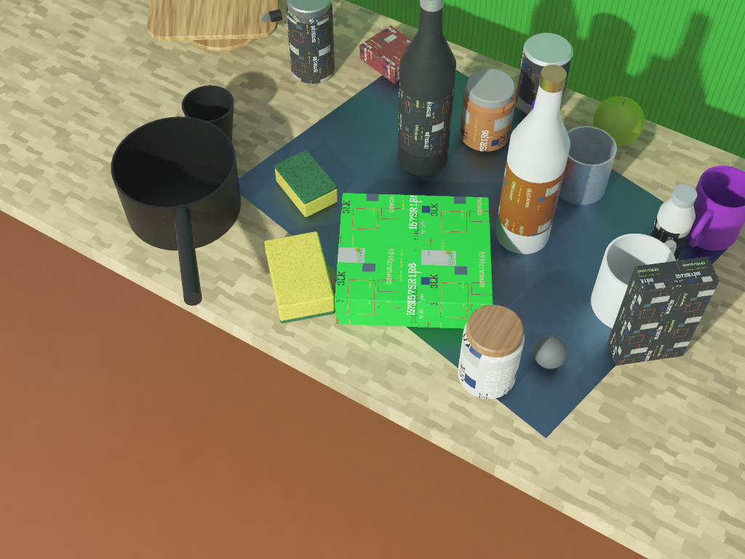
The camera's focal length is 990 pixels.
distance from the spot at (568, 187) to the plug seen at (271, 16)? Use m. 0.52 m
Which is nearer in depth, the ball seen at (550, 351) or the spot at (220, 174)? the ball seen at (550, 351)
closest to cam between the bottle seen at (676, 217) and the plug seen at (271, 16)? the bottle
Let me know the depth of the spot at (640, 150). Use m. 1.50 m
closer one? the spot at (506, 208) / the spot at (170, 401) the spot at (506, 208)
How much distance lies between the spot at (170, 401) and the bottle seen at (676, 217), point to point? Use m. 1.37 m
